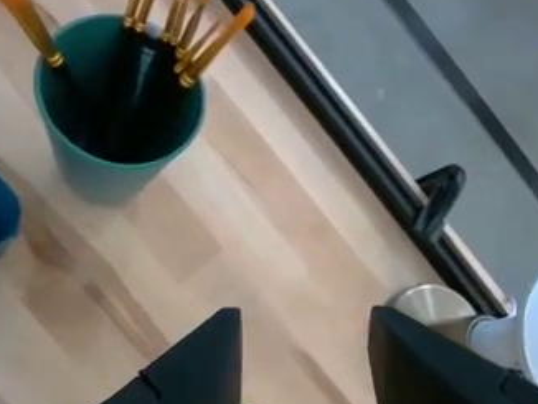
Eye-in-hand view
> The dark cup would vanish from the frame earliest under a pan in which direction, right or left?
right
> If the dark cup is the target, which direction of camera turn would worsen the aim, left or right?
right
